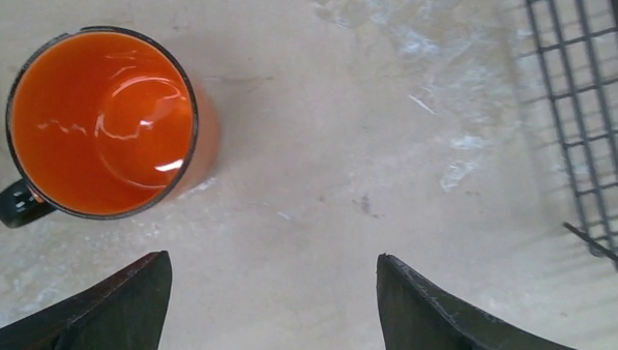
The actual distance between the spot at pixel column 394, row 187 and the spot at pixel column 194, row 312 is close to 156 mm.
A straight line from the spot at pixel column 343, row 304 to the spot at pixel column 572, row 271 would be 156 mm long.
Between the spot at pixel column 479, row 333 and the spot at pixel column 343, row 304, the one lying at greater depth is the spot at pixel column 343, row 304.
The Euclidean distance from the spot at pixel column 479, row 333 to the spot at pixel column 427, row 161 measures 220 mm.
